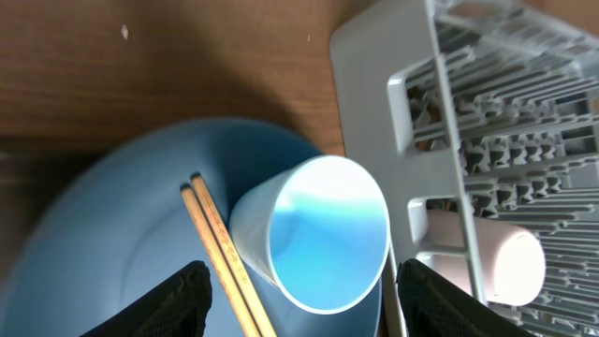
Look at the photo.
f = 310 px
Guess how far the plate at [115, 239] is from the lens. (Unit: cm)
Somewhere near 16.9cm.
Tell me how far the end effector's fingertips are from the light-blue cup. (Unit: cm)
Looks like 12.3cm.
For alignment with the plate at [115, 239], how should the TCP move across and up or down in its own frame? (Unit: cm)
You'd move 10.4cm to the left and 3.7cm down.
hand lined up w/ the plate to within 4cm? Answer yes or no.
No.
